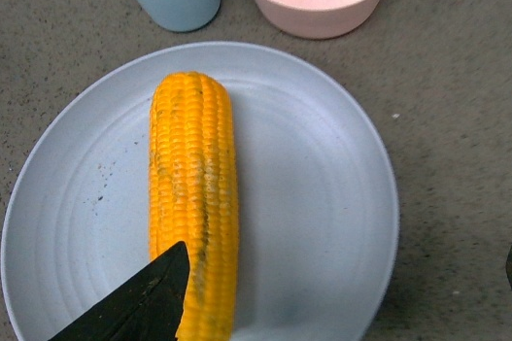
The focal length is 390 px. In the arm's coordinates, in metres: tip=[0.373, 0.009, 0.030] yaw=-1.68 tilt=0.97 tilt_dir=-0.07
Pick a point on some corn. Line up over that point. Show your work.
Corn: at (193, 180)
Where the gripper would land: (334, 302)
Error right in the image ≈ -0.071 m
Error up in the image ≈ 0.055 m
Image right, in the arm's axes = (cos(yaw), sin(yaw)) = (cos(-1.68), sin(-1.68)) = (-0.109, -0.994)
Image up, in the arm's axes = (-sin(yaw), cos(yaw)) = (0.994, -0.109)
Move = error right * image right + error up * image up = -0.071 * (-0.109, -0.994) + 0.055 * (0.994, -0.109) = (0.062, 0.065) m
Target = tip + move = (0.373, 0.009) + (0.062, 0.065) = (0.435, 0.074) m
Distance to move = sqrt(0.062^2 + 0.065^2) = 0.090 m
Lined up before moving (within 0.02 m)? 0.090 >= 0.02, so no
